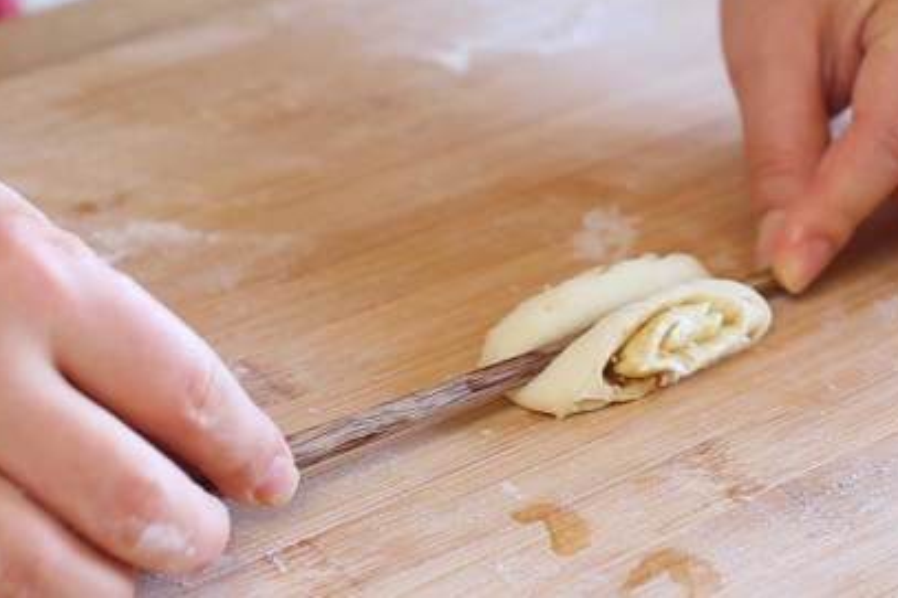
<question>how long the layered dough at pixel (627, 332) in real life
In centimeters, please.</question>
<answer>7.5 cm</answer>
<question>How far does the camera sit from the layered dough at pixel (627, 332)? In centimeters, please.</question>
<answer>75.6 cm</answer>
